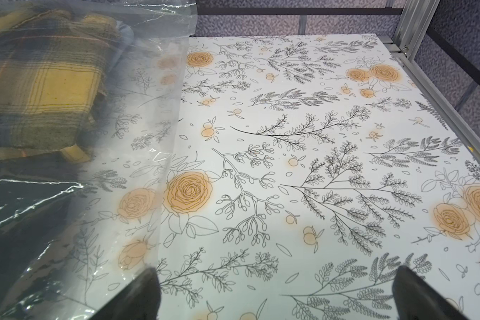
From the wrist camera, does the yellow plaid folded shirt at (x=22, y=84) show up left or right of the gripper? left
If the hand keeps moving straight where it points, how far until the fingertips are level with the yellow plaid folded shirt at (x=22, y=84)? 140 mm
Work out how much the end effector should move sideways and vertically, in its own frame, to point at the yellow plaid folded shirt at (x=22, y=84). 218 mm left and 39 mm up
